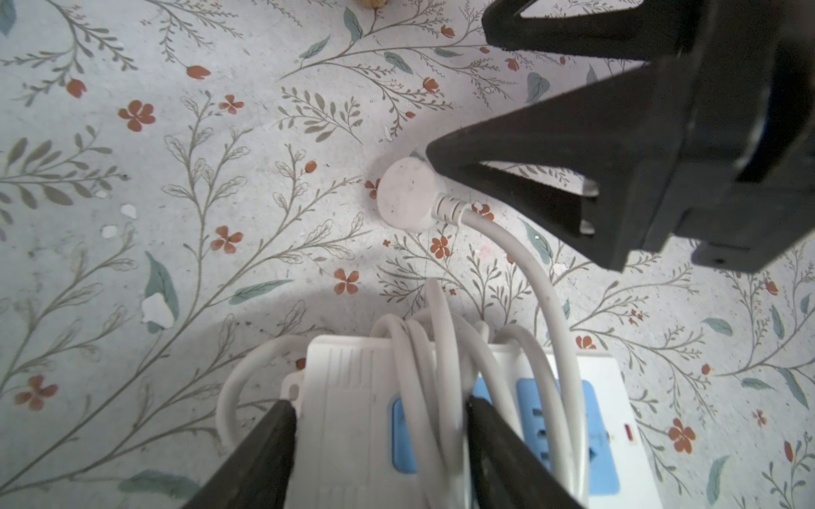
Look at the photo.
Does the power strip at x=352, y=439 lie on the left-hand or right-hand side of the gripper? That's left.
